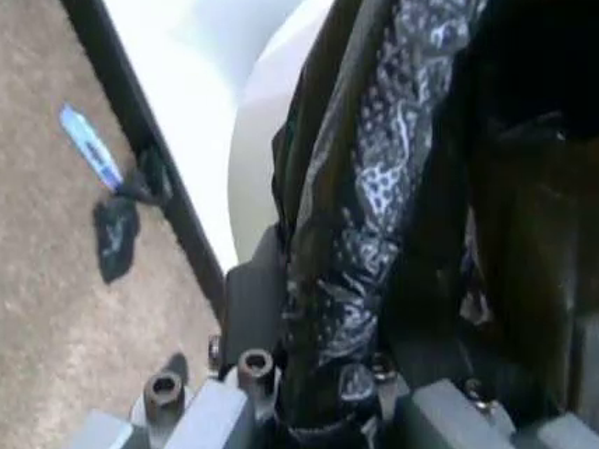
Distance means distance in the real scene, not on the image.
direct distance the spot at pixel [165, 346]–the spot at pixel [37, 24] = 35.9 cm.
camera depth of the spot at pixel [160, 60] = 47.5 cm.
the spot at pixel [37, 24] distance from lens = 43.4 cm.
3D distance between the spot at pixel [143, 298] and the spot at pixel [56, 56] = 25.3 cm.
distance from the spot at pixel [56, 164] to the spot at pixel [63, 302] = 11.4 cm.
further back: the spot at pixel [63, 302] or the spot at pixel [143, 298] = The spot at pixel [143, 298].
